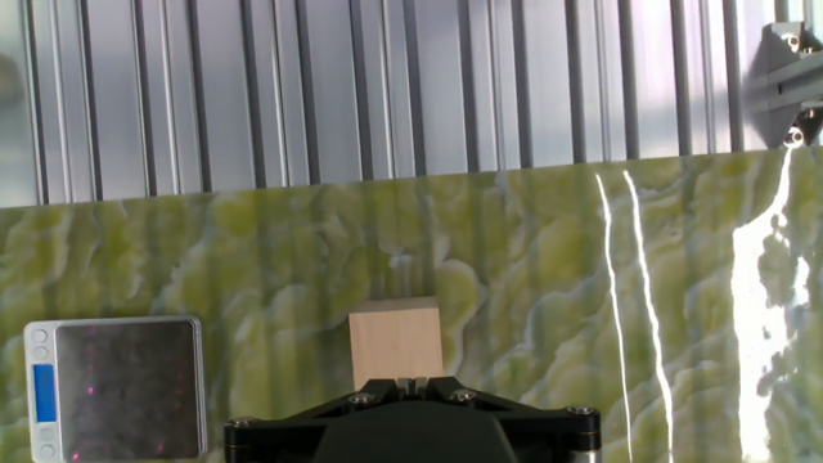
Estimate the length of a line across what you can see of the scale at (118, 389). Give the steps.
Actual size ~ 12.7 cm
Edge pixels: (27, 392), (203, 386)
Apparent size = sqrt((203 - 27)**2 + (392 - 386)**2) = 176 px
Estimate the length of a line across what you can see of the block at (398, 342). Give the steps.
Actual size ~ 5.8 cm
Edge pixels: (351, 346), (440, 339)
Apparent size = sqrt((440 - 351)**2 + (346 - 339)**2) = 89 px
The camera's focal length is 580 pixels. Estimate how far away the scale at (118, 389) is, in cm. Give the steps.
Distance from the camera = focal length * actual size / apparent size = 580 * 12.7 / 176 = 41.9 cm
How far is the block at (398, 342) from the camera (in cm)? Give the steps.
Distance from the camera = focal length * actual size / apparent size = 580 * 5.8 / 89 = 37.8 cm
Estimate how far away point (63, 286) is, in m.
0.43
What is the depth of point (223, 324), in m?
0.43
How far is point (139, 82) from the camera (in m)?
0.43
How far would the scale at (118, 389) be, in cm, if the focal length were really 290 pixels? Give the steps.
Distance from the camera = focal length * actual size / apparent size = 290 * 12.7 / 176 = 20.9 cm
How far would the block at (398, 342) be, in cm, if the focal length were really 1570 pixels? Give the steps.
Distance from the camera = focal length * actual size / apparent size = 1570 * 5.8 / 89 = 102.3 cm
